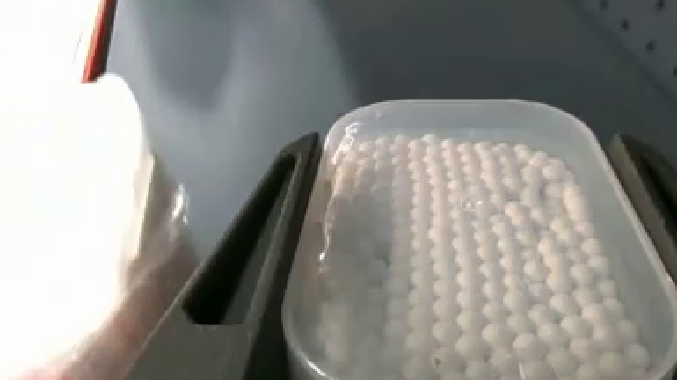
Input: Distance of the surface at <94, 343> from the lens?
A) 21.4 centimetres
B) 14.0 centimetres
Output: B
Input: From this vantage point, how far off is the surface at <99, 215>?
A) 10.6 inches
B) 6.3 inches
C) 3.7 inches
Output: B
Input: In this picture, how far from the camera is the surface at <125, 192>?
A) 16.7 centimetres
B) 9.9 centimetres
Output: A
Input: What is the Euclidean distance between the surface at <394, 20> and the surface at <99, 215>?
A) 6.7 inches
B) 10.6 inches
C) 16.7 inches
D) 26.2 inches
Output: B
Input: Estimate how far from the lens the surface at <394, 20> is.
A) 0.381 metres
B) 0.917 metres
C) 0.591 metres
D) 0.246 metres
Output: A
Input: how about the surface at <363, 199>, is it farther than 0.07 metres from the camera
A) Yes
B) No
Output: A
